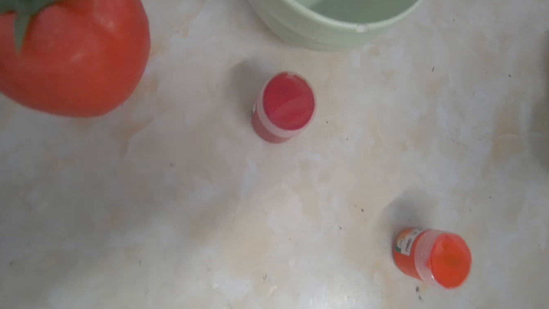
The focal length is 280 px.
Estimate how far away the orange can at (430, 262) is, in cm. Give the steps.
Actual size: about 3.1 cm
Endpoints: (425, 281), (439, 230)
Apparent size = sqrt((439 - 425)^2 + (281 - 230)^2) = 53 px
Depth = focal length * actual size / apparent size = 280 * 3.1 / 53 = 16.4 cm
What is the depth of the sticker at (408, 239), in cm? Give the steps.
Actual size: about 2.0 cm
Endpoints: (399, 252), (417, 228)
Apparent size = sqrt((417 - 399)^2 + (252 - 228)^2) = 30 px
Depth = focal length * actual size / apparent size = 280 * 2.0 / 30 = 18.7 cm
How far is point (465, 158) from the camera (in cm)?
21.3
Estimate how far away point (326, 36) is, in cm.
13.2
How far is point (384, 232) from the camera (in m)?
0.19
